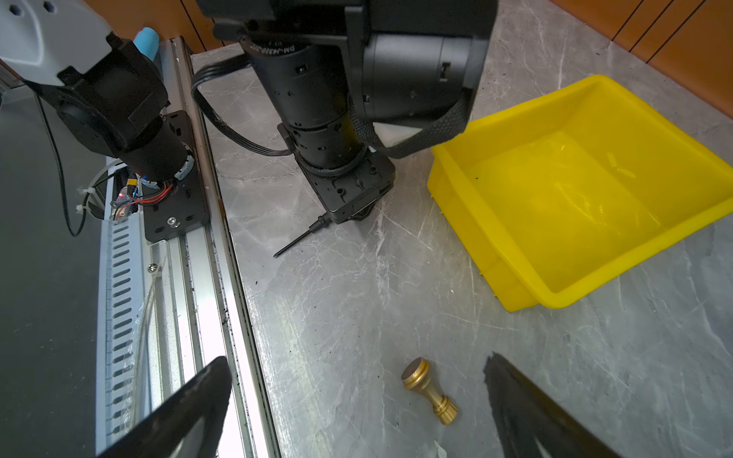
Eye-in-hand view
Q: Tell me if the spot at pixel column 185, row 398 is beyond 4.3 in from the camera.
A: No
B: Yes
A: A
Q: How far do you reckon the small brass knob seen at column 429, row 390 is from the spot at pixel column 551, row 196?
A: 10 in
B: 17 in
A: A
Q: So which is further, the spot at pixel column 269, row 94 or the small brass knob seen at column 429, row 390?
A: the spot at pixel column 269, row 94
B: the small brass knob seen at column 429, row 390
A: B
